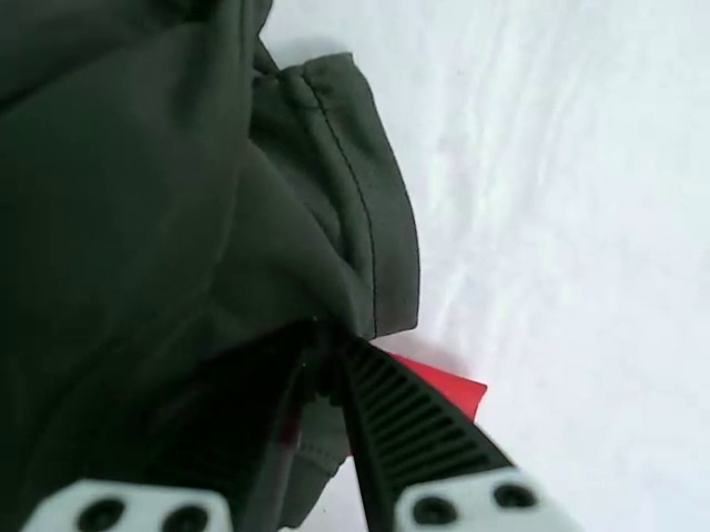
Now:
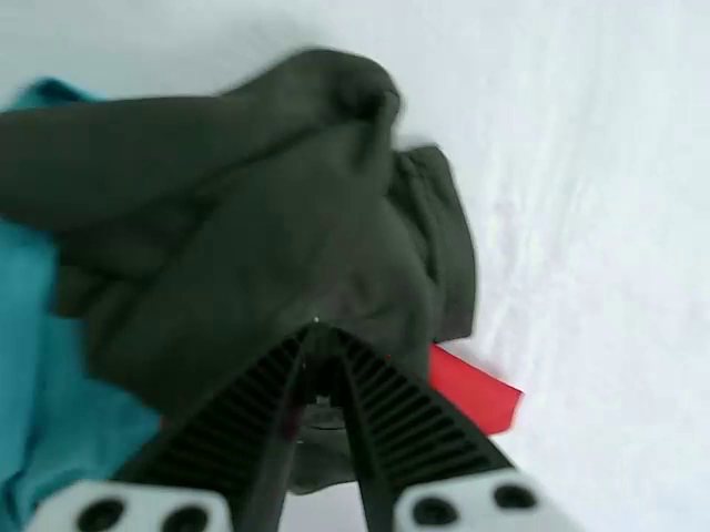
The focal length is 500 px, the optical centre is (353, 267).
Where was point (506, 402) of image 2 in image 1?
[467, 400]
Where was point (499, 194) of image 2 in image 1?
[446, 122]
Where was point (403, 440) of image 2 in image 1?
on the gripper
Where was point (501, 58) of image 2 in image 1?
out of view
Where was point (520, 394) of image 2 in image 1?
[483, 387]
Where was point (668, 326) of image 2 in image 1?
[668, 285]
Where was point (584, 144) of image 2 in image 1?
[566, 39]
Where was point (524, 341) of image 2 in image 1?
[484, 319]
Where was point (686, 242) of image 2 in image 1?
[698, 174]
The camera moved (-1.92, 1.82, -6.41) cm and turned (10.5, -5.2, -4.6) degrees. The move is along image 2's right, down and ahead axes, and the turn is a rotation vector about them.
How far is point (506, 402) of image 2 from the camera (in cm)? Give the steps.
Same point in image 1: (467, 400)
Lens distortion: small
Without the rotation = (467, 400) rotated by (-10.5, 5.2, 4.6) degrees = (510, 521)
Shift in y = 521 - 402 = 119 px
Pixels from centre = 521 - 267 = 254 px
Depth = (focal length * move down - pixels from centre * move ahead) / shift = (500 * 1.82 - 254 * (-6.41)) / 119 = (910 - (-1628.14)) / 119 = 2538.14 / 119 = 21.3 cm
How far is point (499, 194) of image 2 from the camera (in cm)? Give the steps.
Same point in image 1: (446, 122)
Lens distortion: small
Without the rotation = (446, 122) rotated by (-10.5, 5.2, 4.6) degrees = (498, 225)
Shift in y = 225 - 194 = 31 px
Pixels from centre = 225 - 267 = -42 px
Depth = (focal length * move down - pixels from centre * move ahead) / shift = (500 * 1.82 - (-42) * (-6.41)) / 31 = (910 - 269.22) / 31 = 640.78 / 31 = 20.7 cm
